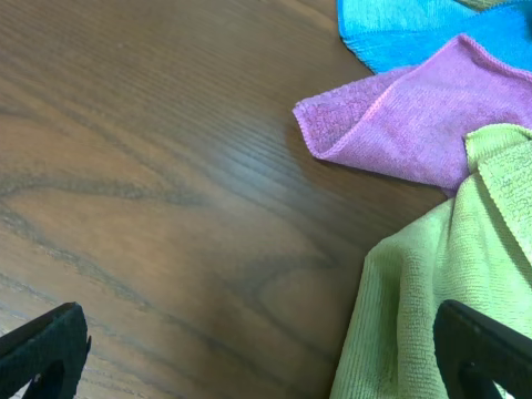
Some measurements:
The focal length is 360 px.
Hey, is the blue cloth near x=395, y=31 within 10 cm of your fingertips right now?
No.
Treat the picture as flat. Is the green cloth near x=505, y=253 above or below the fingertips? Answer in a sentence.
In the picture, the green cloth near x=505, y=253 is above the fingertips.
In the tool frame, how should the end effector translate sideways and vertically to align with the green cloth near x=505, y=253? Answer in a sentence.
To line the gripper up with the green cloth near x=505, y=253 in its own frame, it should move 13.5 cm to the right and 3.6 cm down.
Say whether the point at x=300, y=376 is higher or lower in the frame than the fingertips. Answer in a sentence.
In the frame, the point at x=300, y=376 appears lower than the fingertips.
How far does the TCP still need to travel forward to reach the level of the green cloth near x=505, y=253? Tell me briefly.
Around 9.2 cm forward.
